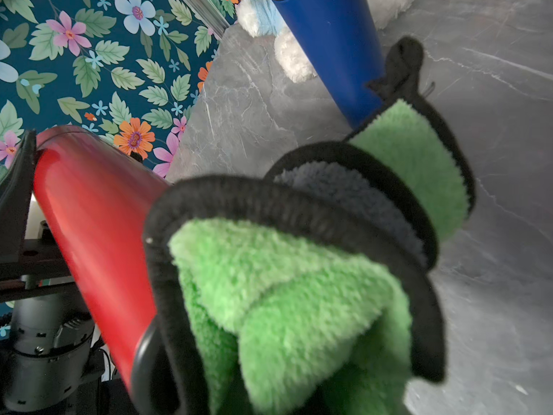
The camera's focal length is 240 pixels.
> Which object, point column 389, row 26 or the red barrel @ column 95, row 221, has more distance to the camera?
Point column 389, row 26 is further.
> Tell me which of point column 547, row 42 and the cloth @ column 283, row 307 sits nearer to the lens.
Closer: the cloth @ column 283, row 307
> Does the gap between the lens and point column 457, row 326 exceed 0.1 meters? True or false?
True
> Distance of point column 238, row 99 from the lens?
That's 0.512 meters.
> How far is it from point column 457, row 326 over to point column 142, row 383?
Looks like 0.252 meters.
